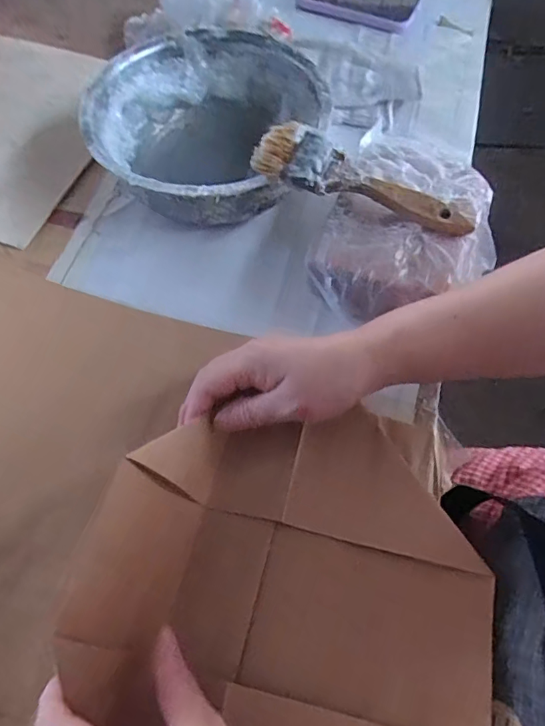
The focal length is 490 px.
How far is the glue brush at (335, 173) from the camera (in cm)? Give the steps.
Opposite edges: (253, 148), (472, 221)
Physical size across the line of sight ≈ 18.0 cm
Size in pixels = √((472 − 253)² + (221 − 148)²) = 231 px
Distance from the camera = focal length × physical size / size in pixels = 490 × 18.0 / 231 = 38.2 cm
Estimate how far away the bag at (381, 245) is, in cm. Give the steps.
Opposite edges: (308, 260), (496, 260)
Physical size across the line of sight ≈ 16.1 cm
Size in pixels = 496 − 308 = 188 px
Distance from the camera = focal length × physical size / size in pixels = 490 × 16.1 / 188 = 42.0 cm
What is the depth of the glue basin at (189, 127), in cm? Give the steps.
Opposite edges: (79, 124), (328, 124)
Physical size across the line of sight ≈ 24.1 cm
Size in pixels = 328 − 79 = 249 px
Distance from the camera = focal length × physical size / size in pixels = 490 × 24.1 / 249 = 47.4 cm
